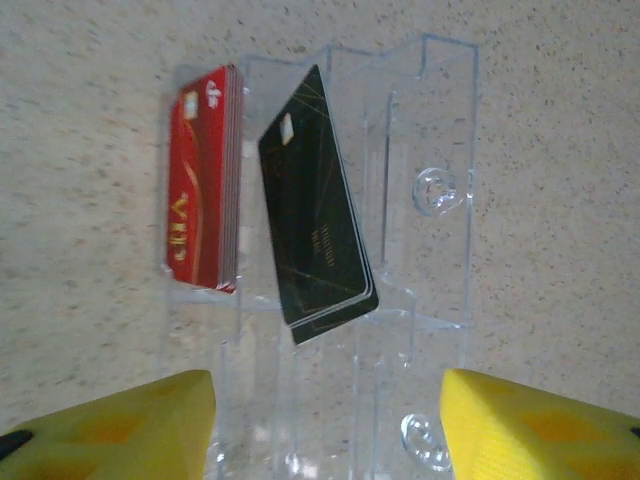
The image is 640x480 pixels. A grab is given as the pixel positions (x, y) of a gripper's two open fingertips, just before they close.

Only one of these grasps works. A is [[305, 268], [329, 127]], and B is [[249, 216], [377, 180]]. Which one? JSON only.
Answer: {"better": "B", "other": "too_narrow"}

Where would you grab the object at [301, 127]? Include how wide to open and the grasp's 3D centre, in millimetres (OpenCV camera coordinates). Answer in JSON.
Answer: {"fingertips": [[252, 196], [377, 217]], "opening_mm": 49, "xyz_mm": [-1, -13, 142]}

